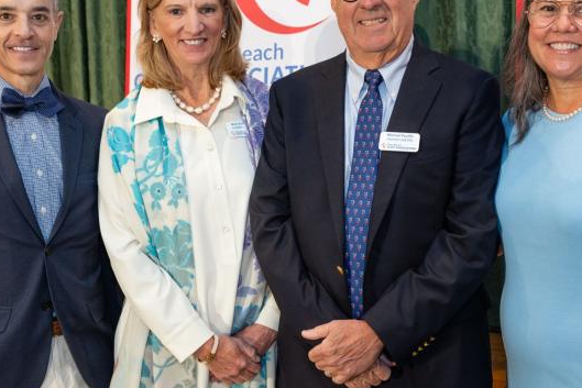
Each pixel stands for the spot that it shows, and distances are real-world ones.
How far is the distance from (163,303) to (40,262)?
1.10ft

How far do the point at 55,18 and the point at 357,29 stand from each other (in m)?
0.81

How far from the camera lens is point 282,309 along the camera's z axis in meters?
1.64

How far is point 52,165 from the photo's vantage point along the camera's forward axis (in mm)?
1799

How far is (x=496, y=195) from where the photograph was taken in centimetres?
153

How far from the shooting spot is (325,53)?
2535 millimetres

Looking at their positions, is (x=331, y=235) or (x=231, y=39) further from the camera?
(x=231, y=39)

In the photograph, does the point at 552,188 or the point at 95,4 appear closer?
the point at 552,188

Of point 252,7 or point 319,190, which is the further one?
point 252,7

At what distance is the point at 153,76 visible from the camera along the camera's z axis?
1.80 meters

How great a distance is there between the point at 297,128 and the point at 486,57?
4.05ft

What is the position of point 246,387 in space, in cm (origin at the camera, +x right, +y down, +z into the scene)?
(-11, 47, 177)

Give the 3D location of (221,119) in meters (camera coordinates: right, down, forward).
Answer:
(-0.17, -0.19, 1.81)

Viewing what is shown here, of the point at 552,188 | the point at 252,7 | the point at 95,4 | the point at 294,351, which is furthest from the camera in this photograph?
the point at 95,4

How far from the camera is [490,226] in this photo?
1517 mm

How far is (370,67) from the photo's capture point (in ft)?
5.38

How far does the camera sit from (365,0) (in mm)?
1568

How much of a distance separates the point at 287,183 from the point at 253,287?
0.97 ft

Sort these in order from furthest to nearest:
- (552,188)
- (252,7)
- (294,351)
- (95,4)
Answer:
(95,4) → (252,7) → (294,351) → (552,188)

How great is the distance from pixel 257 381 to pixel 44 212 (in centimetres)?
67

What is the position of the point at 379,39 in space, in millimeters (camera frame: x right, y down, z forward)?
(192, -340, 1585)

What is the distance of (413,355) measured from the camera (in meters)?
1.55

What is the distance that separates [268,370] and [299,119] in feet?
2.05
